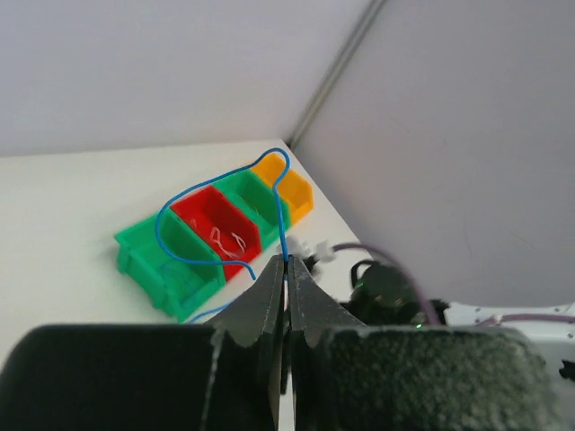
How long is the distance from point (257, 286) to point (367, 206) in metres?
0.94

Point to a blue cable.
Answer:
(282, 229)

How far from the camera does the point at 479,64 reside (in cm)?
74.1

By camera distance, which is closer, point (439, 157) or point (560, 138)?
point (560, 138)

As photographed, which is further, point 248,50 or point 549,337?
point 248,50

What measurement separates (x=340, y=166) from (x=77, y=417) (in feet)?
3.47

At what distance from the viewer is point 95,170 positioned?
2.397 ft

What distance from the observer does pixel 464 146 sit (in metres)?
0.80

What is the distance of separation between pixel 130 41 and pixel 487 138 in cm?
73.8

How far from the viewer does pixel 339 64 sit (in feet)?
3.19

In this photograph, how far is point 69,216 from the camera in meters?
0.64

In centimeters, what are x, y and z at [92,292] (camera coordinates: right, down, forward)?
(-32.6, 11.8, 58.0)

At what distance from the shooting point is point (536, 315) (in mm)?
431

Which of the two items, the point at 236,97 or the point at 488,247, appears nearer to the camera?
the point at 488,247

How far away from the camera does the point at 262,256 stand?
0.80 meters

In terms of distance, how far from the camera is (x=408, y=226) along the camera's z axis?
3.081ft

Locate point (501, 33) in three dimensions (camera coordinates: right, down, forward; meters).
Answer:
(0.426, -0.377, 0.701)

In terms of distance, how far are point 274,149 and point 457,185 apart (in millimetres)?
507
